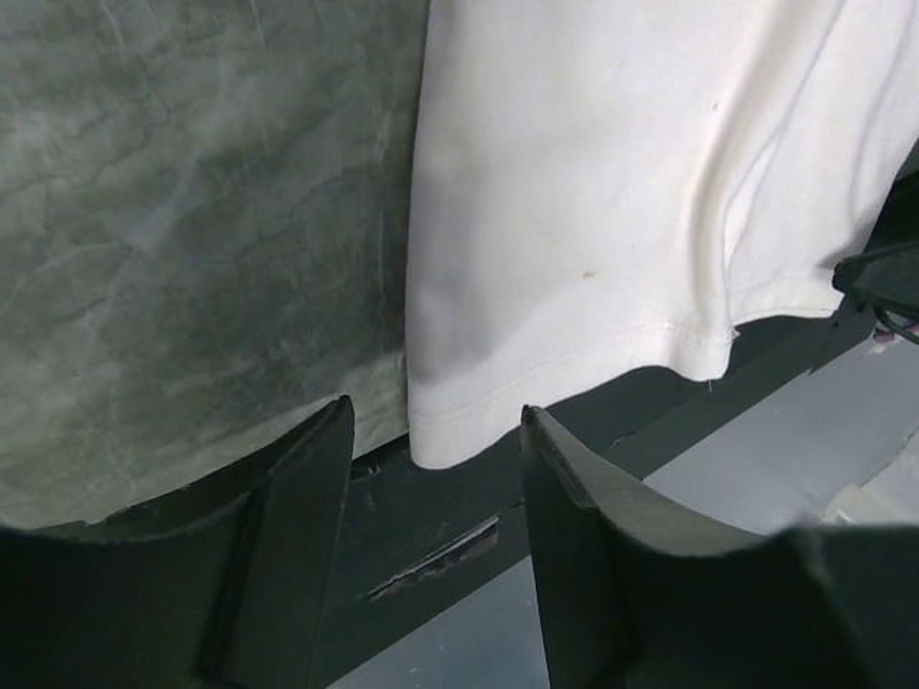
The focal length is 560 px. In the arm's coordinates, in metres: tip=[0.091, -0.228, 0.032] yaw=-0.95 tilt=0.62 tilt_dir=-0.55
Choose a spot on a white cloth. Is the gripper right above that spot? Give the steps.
White cloth: pixel (649, 175)
Where the gripper would land: (391, 364)
Error right in the image ≈ 0.092 m
Error up in the image ≈ 0.041 m
Image right, in the arm's axes = (cos(yaw), sin(yaw)) = (cos(-0.95), sin(-0.95)) = (0.582, -0.813)
Image up, in the arm's axes = (-sin(yaw), cos(yaw)) = (0.813, 0.582)
Move = error right * image right + error up * image up = 0.092 * (0.582, -0.813) + 0.041 * (0.813, 0.582) = (0.087, -0.051) m
Goal = tip + move = (0.091, -0.228) + (0.087, -0.051) = (0.178, -0.279) m
Length of the move = sqrt(0.087^2 + (-0.051)^2) = 0.101 m
Lined up (within 0.02 m)? 0.101 >= 0.02, so no
